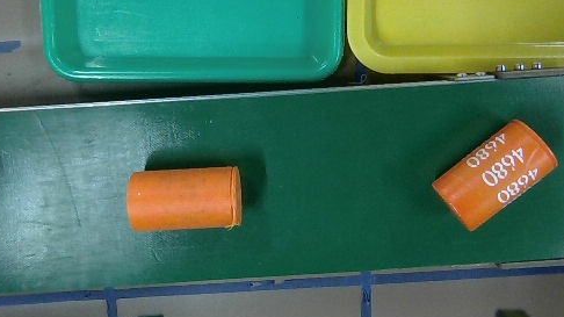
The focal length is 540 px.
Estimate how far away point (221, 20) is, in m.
0.472
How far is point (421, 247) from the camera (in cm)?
43.6
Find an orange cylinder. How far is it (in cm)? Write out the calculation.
Position in the image: (512, 159)
Opposite edges: (451, 208), (541, 139)
Size in pixels = sqrt((541 - 451)**2 + (208 - 139)**2) = 113 px
Physical size ~ 8.5 cm
Distance from the camera = focal length * physical size / size in pixels = 540 * 8.5 / 113 = 40.6 cm
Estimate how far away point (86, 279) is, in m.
0.440
